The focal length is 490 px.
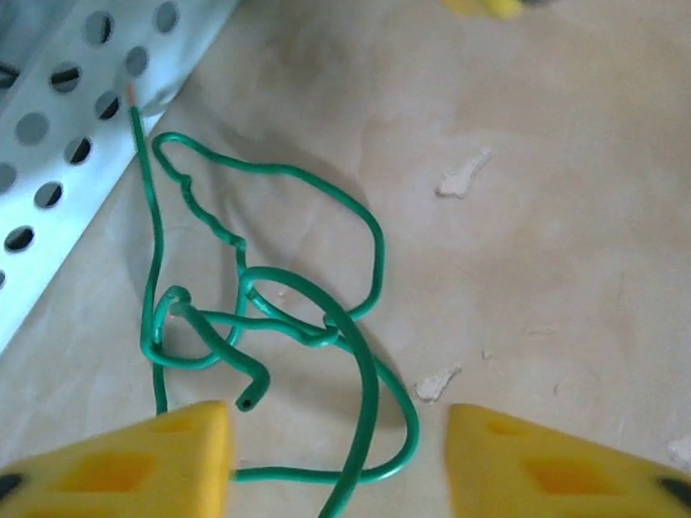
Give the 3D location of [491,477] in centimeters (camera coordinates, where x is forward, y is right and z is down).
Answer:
(7.0, 2.1, 3.1)

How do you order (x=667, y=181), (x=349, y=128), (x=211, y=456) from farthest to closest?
(x=349, y=128), (x=667, y=181), (x=211, y=456)

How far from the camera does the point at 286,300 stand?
134 millimetres

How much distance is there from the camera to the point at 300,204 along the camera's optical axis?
0.137m

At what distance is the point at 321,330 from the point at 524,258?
0.054 m

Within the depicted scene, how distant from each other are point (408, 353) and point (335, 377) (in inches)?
0.79

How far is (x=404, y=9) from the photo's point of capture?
5.50 inches

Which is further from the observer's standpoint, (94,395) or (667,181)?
(94,395)

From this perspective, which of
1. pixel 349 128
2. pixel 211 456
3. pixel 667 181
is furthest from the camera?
pixel 349 128

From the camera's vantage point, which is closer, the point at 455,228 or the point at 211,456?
the point at 211,456

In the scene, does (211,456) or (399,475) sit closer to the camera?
(211,456)

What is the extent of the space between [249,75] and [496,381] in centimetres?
11.2

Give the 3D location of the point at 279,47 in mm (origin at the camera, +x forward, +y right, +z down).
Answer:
(148, -20, -65)

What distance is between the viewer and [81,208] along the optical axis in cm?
14.3

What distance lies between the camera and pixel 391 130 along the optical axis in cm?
13.4

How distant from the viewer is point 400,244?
0.421 feet

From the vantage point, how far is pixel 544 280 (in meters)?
0.118

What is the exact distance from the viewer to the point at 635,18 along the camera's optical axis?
0.402 ft

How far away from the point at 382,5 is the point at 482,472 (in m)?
0.126

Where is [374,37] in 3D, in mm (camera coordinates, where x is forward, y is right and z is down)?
(141, 8, -64)

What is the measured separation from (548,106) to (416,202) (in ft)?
0.135

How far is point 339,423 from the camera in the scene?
124 mm

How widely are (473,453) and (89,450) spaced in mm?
58
